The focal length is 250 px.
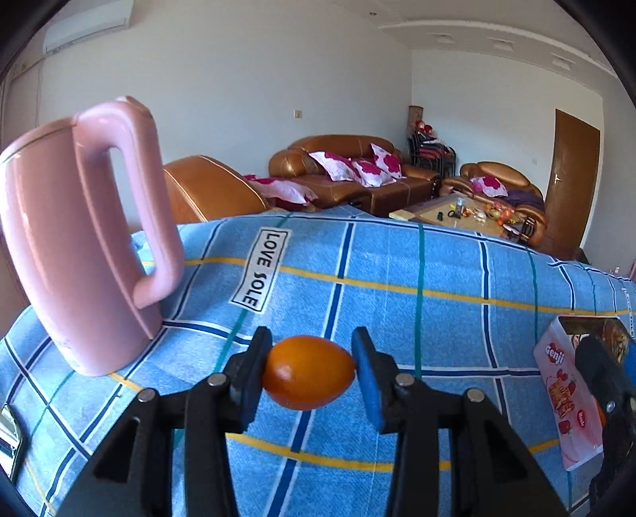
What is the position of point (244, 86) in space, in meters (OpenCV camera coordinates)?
(-0.607, -1.702, 1.694)

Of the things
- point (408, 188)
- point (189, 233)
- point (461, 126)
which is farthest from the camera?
point (461, 126)

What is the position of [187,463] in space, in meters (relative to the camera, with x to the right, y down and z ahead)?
(-0.030, 0.047, 0.040)

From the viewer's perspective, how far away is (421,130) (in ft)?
10.102

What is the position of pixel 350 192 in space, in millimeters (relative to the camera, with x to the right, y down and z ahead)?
(309, -623, 1816)

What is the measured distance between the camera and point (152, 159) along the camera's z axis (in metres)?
0.123

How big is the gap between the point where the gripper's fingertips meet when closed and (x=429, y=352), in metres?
0.120

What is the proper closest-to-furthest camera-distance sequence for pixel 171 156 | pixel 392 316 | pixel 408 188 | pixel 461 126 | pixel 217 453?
pixel 217 453
pixel 392 316
pixel 171 156
pixel 408 188
pixel 461 126

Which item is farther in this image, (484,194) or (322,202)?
(484,194)

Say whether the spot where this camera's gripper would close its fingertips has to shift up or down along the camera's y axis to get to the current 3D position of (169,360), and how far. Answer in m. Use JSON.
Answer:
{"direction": "down", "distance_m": 0.042}

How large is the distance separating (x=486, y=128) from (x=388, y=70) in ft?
5.873

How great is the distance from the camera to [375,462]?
0.113 m

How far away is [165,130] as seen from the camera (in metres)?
1.455

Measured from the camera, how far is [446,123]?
9.958 ft

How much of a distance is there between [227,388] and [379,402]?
0.052 m

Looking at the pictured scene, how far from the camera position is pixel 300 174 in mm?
2084

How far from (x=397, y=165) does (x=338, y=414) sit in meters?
3.087

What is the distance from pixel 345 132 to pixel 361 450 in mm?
3210

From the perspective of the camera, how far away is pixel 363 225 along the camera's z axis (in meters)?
0.261

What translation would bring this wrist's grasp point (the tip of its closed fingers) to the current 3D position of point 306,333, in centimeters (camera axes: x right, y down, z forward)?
(-0.4, 1.8, 7.5)

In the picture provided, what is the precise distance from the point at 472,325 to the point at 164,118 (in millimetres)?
2202

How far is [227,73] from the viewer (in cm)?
152.5

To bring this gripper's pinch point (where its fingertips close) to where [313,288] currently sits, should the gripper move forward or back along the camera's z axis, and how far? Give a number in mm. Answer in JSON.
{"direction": "forward", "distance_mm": 99}

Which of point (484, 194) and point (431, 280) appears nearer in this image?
point (431, 280)

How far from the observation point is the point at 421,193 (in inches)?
100.33

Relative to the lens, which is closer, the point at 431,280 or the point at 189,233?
the point at 431,280

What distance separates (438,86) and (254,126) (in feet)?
10.984
